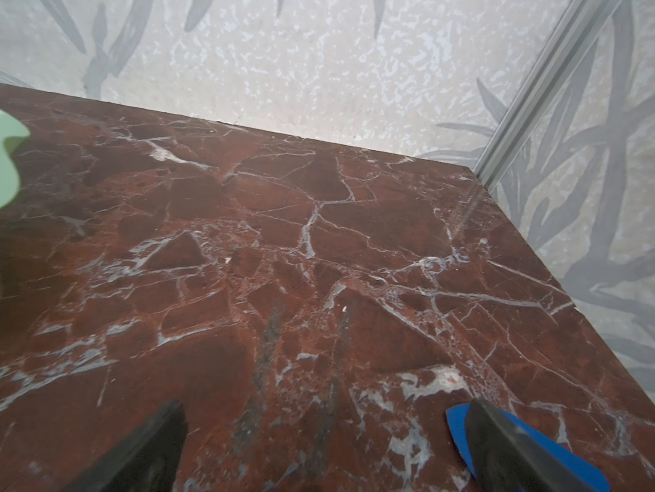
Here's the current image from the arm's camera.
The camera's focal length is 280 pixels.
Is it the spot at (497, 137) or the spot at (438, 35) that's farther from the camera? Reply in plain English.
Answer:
The spot at (497, 137) is further.
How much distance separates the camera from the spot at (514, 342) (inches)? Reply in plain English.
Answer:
Its depth is about 9.5 in.
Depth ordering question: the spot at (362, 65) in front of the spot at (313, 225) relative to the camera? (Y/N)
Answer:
N
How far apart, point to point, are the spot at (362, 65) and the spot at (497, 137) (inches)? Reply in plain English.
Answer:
Roughly 9.4 in.
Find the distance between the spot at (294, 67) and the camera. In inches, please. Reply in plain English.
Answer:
Somewhere near 15.3 in.
